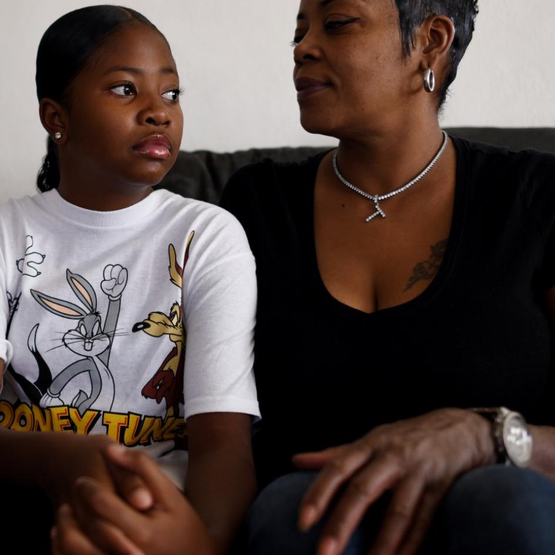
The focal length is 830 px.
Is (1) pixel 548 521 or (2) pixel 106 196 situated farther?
(2) pixel 106 196

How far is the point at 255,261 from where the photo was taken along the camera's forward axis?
1.19 meters

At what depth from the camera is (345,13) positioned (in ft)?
3.80

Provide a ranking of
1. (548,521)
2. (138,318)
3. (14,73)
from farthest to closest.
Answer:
(14,73) → (138,318) → (548,521)

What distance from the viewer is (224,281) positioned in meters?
1.10

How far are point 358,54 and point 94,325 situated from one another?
20.3 inches

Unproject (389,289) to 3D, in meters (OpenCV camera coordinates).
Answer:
(0.15, 0.02, 1.12)

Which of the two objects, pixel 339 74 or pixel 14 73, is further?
pixel 14 73

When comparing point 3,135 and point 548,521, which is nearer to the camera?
point 548,521

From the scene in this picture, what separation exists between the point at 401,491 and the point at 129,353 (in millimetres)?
438

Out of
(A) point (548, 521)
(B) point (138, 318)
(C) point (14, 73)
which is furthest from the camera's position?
(C) point (14, 73)

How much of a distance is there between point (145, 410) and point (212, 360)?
0.40ft

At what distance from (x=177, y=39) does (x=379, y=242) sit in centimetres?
82

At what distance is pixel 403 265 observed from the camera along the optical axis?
1140 mm

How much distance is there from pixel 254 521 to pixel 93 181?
545 millimetres

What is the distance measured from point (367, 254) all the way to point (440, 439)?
0.38 metres

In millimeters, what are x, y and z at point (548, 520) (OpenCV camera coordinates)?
(234, 210, 730)

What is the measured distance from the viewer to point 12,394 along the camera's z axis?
1134mm

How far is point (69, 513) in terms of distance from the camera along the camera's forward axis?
2.64 feet

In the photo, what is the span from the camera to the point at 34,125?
177cm

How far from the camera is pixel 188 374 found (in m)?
1.06

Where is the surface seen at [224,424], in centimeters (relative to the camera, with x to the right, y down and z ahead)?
(-6, 18, 101)

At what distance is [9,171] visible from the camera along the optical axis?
177 centimetres
